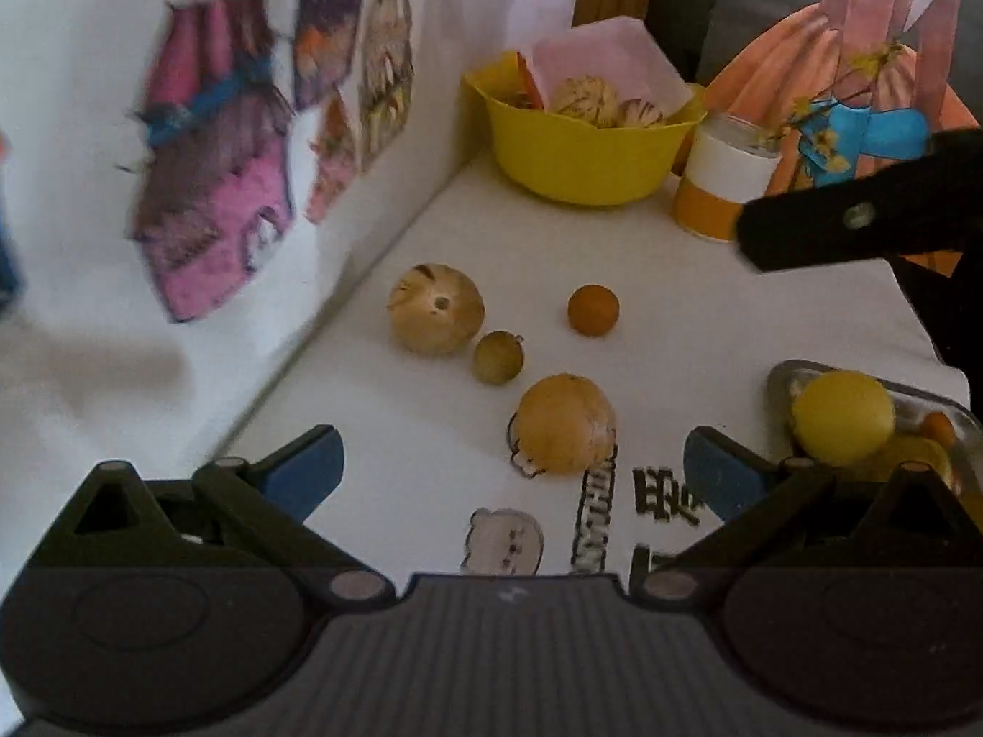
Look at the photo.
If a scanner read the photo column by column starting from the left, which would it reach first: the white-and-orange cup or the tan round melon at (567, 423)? the tan round melon
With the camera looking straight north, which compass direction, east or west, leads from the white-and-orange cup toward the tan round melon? west
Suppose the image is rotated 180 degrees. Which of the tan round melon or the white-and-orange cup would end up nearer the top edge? the tan round melon
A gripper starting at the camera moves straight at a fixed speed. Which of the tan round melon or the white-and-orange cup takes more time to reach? the white-and-orange cup
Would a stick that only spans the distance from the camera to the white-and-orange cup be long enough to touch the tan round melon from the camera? yes
